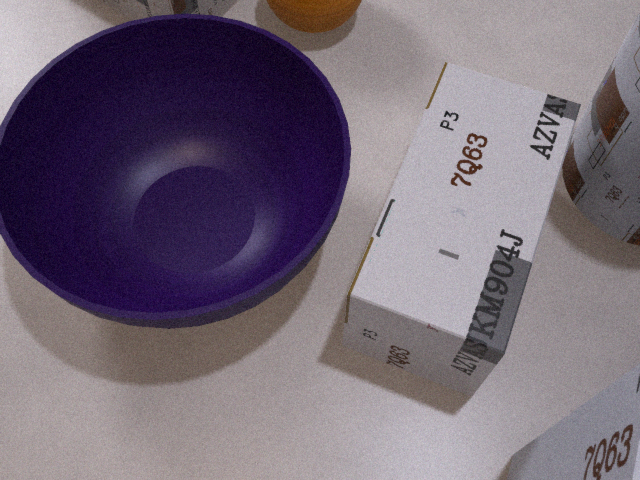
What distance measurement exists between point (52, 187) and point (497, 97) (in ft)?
0.73

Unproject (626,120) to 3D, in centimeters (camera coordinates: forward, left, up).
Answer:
(31.7, -13.6, 5.3)

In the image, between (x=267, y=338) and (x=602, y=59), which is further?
(x=602, y=59)

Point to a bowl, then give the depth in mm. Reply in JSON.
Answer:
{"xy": [172, 170], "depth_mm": 395}

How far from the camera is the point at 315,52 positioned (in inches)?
17.20

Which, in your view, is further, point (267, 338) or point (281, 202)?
point (281, 202)

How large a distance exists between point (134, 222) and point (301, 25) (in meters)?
0.15

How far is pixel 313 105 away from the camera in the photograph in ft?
1.18

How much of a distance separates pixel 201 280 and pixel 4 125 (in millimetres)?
117

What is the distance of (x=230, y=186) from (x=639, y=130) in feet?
0.67

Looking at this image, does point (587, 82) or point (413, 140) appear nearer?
point (413, 140)

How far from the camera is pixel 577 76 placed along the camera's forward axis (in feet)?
1.41

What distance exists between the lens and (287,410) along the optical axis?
34.1 centimetres

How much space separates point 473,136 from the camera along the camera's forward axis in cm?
32.6

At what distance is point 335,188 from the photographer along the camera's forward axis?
0.34 metres

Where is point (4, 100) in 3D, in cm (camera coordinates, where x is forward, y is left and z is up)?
(42.1, 18.5, 8.2)

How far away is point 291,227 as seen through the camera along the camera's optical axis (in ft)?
1.21

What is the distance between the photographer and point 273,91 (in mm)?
376
